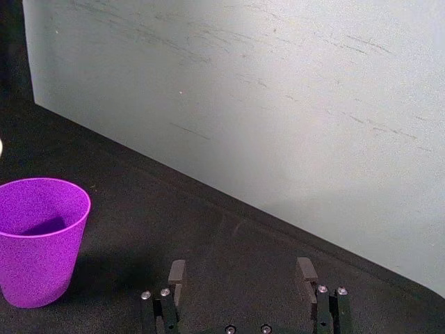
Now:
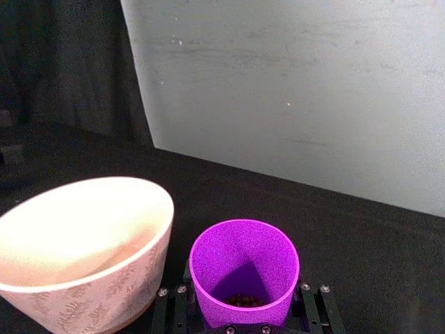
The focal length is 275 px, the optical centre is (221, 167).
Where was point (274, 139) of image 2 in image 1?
[162, 122]
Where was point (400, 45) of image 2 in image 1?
[273, 69]
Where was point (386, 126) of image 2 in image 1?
[254, 133]
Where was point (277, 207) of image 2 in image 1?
[129, 181]
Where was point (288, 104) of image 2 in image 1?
[180, 92]
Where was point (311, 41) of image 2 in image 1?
[209, 41]
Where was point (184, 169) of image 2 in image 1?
[50, 130]
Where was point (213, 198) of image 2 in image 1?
[70, 163]
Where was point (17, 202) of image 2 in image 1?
out of view
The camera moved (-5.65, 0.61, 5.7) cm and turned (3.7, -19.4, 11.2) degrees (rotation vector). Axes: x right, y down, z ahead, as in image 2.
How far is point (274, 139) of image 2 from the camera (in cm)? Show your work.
Same point in image 1: (162, 122)
Lens distortion: small
With the camera's turn undone = (162, 122) rotated by (-3.7, 19.4, -11.2) degrees = (250, 144)
Shift in x = 250 - 274 = -24 px
Pixels from centre = 250 - 221 = 29 px
Depth = (focal length · move right - pixels from centre · move ahead) / shift = (275 · (-5.65) - 29 · 5.7) / (-24) = (-1553.75 - 165.3) / (-24) = -1719.05 / (-24) = 71.6 cm
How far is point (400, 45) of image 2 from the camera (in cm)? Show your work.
Same point in image 1: (273, 69)
Lens distortion: small
With the camera's turn undone = (273, 69) rotated by (-3.7, 19.4, -11.2) degrees = (355, 60)
Shift in x = 355 - 400 = -45 px
Pixels from centre = 355 - 221 = 134 px
Depth = (focal length · move right - pixels from centre · move ahead) / shift = (275 · (-5.65) - 134 · 5.7) / (-45) = (-1553.75 - 763.8) / (-45) = -2317.55 / (-45) = 51.5 cm
